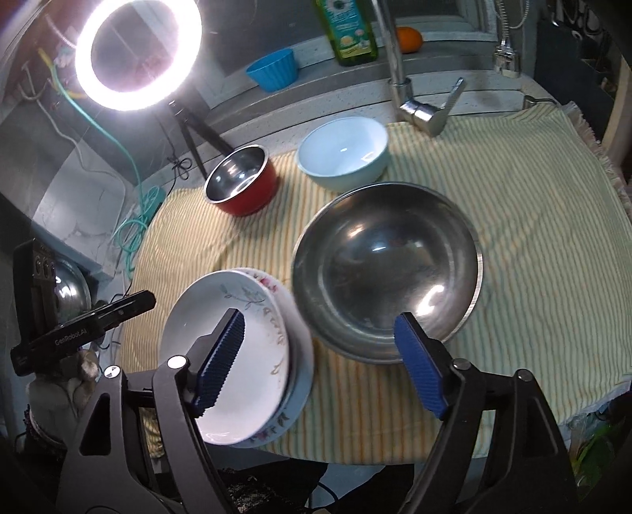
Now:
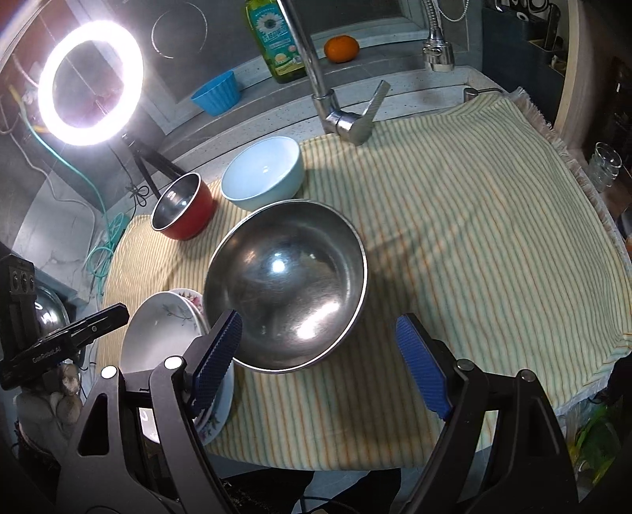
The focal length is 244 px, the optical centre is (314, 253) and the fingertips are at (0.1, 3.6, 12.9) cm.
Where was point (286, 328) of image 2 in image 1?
[384, 315]
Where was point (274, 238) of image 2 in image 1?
[373, 219]
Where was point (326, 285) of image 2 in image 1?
[431, 272]
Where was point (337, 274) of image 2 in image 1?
[442, 261]
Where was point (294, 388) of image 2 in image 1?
[377, 380]
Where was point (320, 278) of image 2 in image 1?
[425, 265]
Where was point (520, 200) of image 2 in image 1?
[576, 209]
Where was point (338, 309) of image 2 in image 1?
[445, 298]
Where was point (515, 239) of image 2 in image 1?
[573, 244]
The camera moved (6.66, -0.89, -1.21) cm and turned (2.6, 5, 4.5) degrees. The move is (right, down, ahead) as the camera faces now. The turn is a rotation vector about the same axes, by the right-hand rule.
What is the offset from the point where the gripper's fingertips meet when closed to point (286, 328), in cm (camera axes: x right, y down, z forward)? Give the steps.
Match in image 1: (384, 315)
Lens distortion: small
Without the rotation = (384, 315) rotated by (-2.6, -5, -4.5) degrees = (367, 321)
Disparity in x = 367 − 286 = 81 px
Pixels from centre = 367 − 314 = 53 px
Depth = (focal length × move right − pixels from centre × move ahead) ÷ disparity = (244 × 6.66 − 53 × (-1.21)) ÷ 81 = (1625.04 − (-64.13)) ÷ 81 = 1689.17 ÷ 81 = 20.9 cm
Right of the camera ≈ -2.5 cm
Down from the camera ≈ 6.7 cm
From the fingertips = (right, down, depth) − fingertips = (-2.5, 6.7, 20.9) − (0.1, 3.6, 12.9) = (-2.6, 3.1, 8.0) cm
Would closing now pinch that exact spot? no
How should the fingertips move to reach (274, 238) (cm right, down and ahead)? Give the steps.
Match in image 1: (373, 219)
Lens distortion: small
Without the rotation = (373, 219) rotated by (-2.6, -5, -4.5) degrees = (348, 227)
Disparity in x = 348 − 274 = 74 px
Pixels from centre = 348 − 314 = 34 px
Depth = (focal length × move right − pixels from centre × move ahead) ÷ disparity = (244 × 6.66 − 34 × (-1.21)) ÷ 74 = (1625.04 − (-41.14)) ÷ 74 = 1666.18 ÷ 74 = 22.5 cm
Right of the camera = (x − centre x) × depth ÷ focal length = (274 − 314) × 22.5 ÷ 244 = -3.7 cm
Down from the camera = (y − centre y) × depth ÷ focal length = (238 − 253) × 22.5 ÷ 244 = -1.4 cm
From the fingertips = (right, down, depth) − fingertips = (-3.7, -1.4, 22.5) − (0.1, 3.6, 12.9) = (-3.8, -5.0, 9.6) cm
Would closing now pinch that exact spot? no
